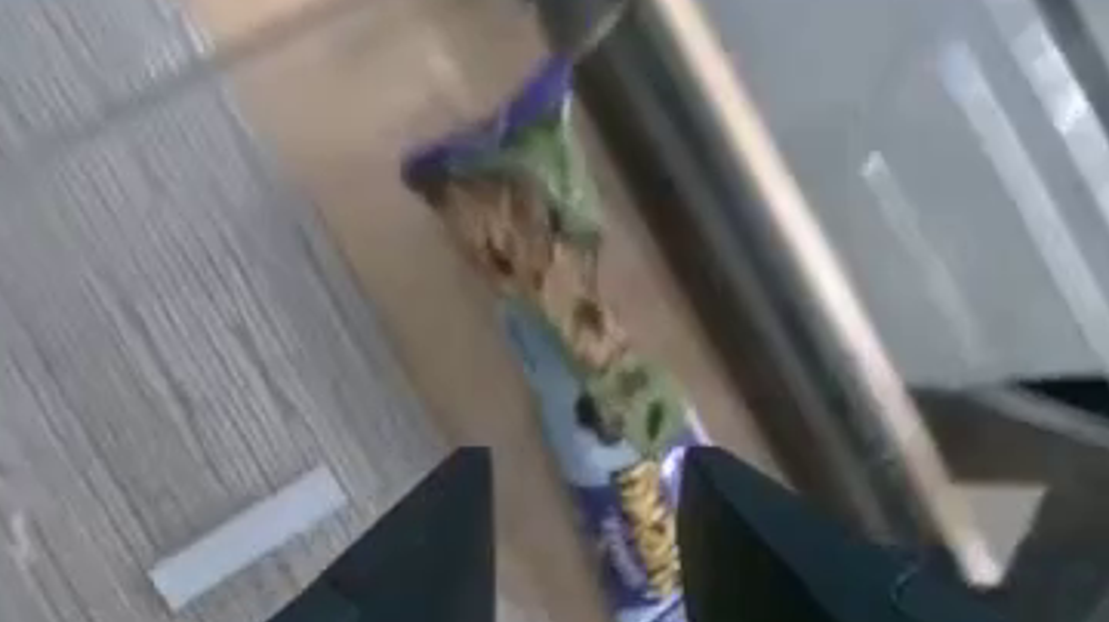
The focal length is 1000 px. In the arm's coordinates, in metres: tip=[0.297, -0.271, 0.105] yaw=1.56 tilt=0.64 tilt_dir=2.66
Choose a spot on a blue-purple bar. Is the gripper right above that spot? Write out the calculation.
Blue-purple bar: at (586, 401)
Going straight down, the gripper lands at: (374, 500)
Offset right in the picture ~ 0.044 m
Offset up in the picture ~ 0.021 m
Picture right, in the arm's axes = (cos(yaw), sin(yaw)) = (cos(1.56), sin(1.56)) = (0.011, 1.000)
Picture up, in the arm's axes = (-sin(yaw), cos(yaw)) = (-1.000, 0.011)
Move = offset right * picture right + offset up * picture up = 0.044 * (0.011, 1.000) + 0.021 * (-1.000, 0.011) = (-0.021, 0.044) m
Goal = tip + move = (0.297, -0.271) + (-0.021, 0.044) = (0.276, -0.227) m
Distance to move = sqrt((-0.021)**2 + 0.044**2) = 0.049 m
Lined up (within 0.02 m)? 0.049 >= 0.02, so no
